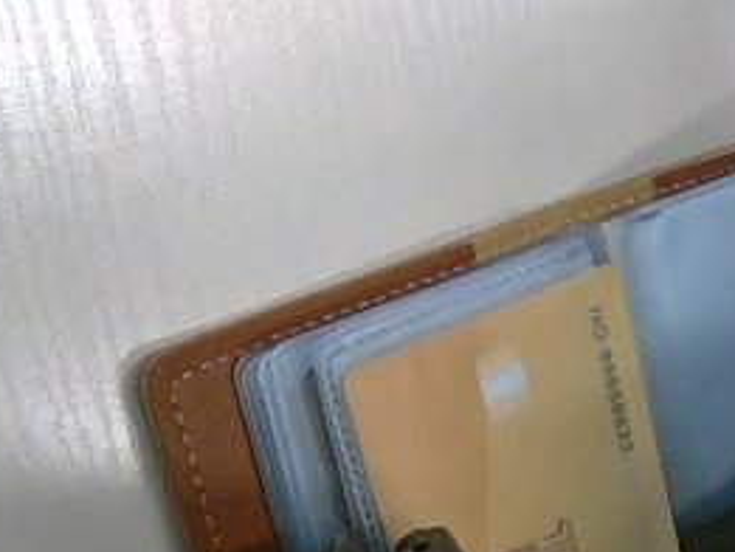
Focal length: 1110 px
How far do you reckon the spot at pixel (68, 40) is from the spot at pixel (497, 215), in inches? about 2.9 inches
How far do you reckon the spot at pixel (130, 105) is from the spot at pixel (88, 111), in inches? about 0.2 inches
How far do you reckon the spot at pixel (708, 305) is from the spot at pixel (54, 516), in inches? about 4.4 inches
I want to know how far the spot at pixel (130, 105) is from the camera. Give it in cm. about 14.2 centimeters
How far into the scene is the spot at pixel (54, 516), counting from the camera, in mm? about 134 millimeters
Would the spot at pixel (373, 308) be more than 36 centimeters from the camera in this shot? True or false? false
